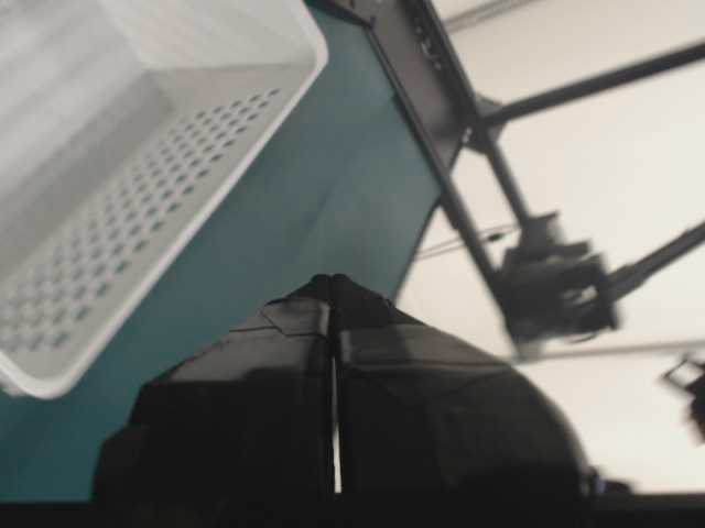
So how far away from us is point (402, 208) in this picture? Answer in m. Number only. 0.745
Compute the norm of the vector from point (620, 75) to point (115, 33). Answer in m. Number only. 0.626
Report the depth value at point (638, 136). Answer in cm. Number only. 124.8
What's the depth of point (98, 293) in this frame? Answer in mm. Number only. 319
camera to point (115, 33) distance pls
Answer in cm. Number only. 47.0
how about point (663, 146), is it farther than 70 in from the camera No.
